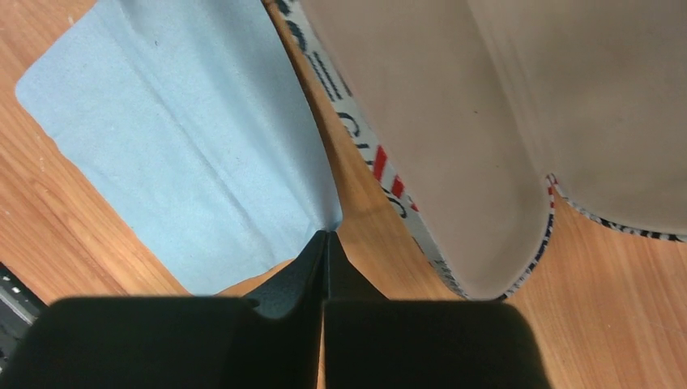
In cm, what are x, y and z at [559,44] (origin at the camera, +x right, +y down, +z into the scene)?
(7.6, -5.2, 12.1)

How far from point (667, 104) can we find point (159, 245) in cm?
23.5

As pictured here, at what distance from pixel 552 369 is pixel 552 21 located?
0.171m

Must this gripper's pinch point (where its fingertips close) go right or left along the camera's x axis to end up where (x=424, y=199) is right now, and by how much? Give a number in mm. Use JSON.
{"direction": "right", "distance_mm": 31}

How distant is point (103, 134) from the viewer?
0.552 ft

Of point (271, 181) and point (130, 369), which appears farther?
point (271, 181)

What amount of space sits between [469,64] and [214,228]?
14.1 cm

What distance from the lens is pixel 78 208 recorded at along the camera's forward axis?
19.2cm

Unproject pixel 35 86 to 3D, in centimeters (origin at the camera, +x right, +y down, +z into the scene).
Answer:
(-14.4, -5.0, 16.3)

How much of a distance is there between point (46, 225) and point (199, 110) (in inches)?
5.17

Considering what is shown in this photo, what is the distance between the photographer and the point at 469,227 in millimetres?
123

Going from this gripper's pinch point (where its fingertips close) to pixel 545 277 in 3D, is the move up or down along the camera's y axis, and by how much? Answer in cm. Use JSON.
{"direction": "down", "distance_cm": 2.0}

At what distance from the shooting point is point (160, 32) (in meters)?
0.142

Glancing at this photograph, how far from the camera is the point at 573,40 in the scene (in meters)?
0.119

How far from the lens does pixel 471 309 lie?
3.3 centimetres

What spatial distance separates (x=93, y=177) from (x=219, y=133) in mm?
80

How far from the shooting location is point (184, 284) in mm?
202

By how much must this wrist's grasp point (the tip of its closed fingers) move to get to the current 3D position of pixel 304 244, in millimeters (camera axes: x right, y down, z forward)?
(-12, 6, 25)

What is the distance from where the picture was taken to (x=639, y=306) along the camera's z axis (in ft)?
0.520

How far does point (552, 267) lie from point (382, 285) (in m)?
0.079

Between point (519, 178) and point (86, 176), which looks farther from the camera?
point (86, 176)

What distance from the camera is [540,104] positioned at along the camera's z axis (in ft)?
0.426

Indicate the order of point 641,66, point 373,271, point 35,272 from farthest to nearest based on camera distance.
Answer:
1. point 35,272
2. point 373,271
3. point 641,66

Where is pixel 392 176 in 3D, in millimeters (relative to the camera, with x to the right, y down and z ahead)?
(15, -5, 99)

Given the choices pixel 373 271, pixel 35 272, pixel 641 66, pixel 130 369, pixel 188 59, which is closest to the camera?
pixel 130 369

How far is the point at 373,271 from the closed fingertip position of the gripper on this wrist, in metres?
0.041

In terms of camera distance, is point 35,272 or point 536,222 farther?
point 35,272
